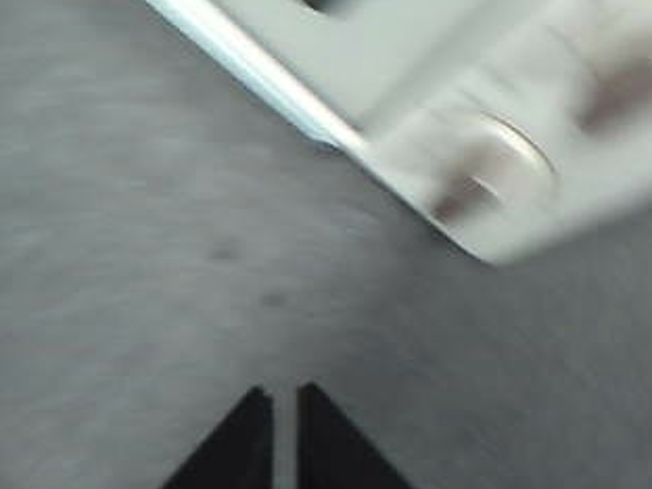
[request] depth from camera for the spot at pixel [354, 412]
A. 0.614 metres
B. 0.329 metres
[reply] B
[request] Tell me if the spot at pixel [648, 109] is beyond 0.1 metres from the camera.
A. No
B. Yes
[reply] B
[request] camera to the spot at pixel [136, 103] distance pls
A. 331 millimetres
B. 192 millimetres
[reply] A
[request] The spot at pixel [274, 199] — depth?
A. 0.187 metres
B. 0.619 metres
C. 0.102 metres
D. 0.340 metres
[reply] D
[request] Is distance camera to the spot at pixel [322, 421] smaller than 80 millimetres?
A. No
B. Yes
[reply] A
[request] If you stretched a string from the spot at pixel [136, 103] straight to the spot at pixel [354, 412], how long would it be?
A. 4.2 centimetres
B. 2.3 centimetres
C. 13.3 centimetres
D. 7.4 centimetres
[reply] C
